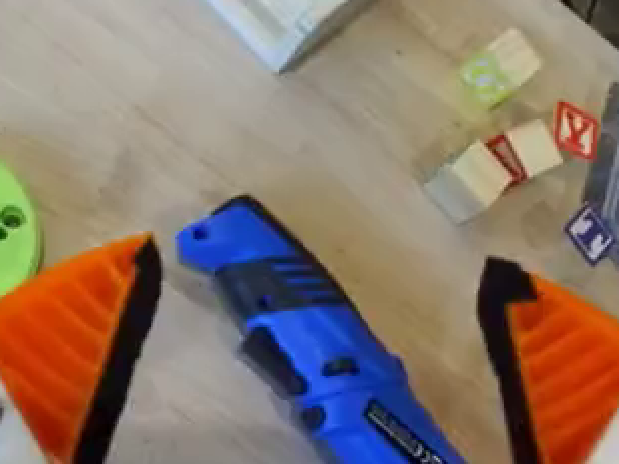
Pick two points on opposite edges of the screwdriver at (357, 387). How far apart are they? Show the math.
Actual size ~ 5.2 cm
Endpoints: (303, 429), (397, 357)
Apparent size = sqrt((397 - 303)**2 + (429 - 357)**2) = 118 px
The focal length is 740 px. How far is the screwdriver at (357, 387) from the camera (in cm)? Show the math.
Depth = focal length * actual size / apparent size = 740 * 5.2 / 118 = 32.6 cm
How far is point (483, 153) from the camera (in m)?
0.39
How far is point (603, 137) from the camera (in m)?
0.46
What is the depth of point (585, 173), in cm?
46.0
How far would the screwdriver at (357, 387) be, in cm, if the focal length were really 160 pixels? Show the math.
Depth = focal length * actual size / apparent size = 160 * 5.2 / 118 = 7.1 cm
